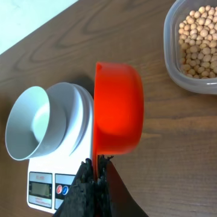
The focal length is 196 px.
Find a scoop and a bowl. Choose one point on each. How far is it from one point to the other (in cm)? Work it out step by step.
Scoop: at (118, 108), depth ≈ 9.1 cm
Bowl: at (35, 130), depth ≈ 35.9 cm
Offset in the image plane ≈ 12.1 cm
Depth offset = 35.9 − 9.1 = 26.8 cm
Distance = √(offset in the image plane² + depth offset²) = √(12.1² + 26.8²) = 29.4 cm
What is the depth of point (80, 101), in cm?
30.8
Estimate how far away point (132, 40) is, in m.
0.326
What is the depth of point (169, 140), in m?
0.240
